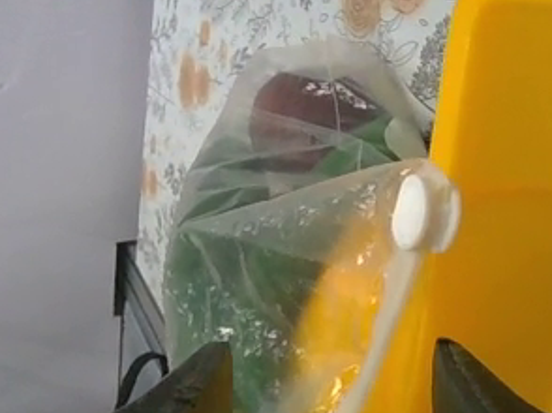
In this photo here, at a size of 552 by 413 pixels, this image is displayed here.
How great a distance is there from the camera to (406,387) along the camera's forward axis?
0.717 ft

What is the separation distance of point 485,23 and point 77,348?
75.5 centimetres

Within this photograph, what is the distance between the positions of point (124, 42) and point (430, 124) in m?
0.494

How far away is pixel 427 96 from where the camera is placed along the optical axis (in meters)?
0.317

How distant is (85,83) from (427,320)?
599mm

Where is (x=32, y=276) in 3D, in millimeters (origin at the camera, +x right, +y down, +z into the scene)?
(-257, 76, 805)

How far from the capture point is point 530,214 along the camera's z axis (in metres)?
0.216

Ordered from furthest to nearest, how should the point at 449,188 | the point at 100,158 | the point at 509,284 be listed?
the point at 100,158 → the point at 509,284 → the point at 449,188

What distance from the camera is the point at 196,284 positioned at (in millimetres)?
235

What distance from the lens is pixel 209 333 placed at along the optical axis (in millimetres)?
230

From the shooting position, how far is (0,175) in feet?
2.462

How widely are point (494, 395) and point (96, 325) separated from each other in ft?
2.614

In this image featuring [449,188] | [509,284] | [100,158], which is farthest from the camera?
[100,158]

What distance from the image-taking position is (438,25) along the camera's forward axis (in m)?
0.308

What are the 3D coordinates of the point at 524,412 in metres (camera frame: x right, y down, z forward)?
(0.035, 0.029, 0.099)

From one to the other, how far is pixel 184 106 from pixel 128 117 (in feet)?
0.547

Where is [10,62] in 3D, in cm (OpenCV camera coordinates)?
(-24.3, -13.1, 71.2)

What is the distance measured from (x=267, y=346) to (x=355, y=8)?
0.220m

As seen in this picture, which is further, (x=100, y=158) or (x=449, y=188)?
(x=100, y=158)

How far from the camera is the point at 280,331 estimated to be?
199mm

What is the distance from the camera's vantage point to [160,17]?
0.685m

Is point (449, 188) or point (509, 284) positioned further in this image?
point (509, 284)

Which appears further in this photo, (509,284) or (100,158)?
(100,158)
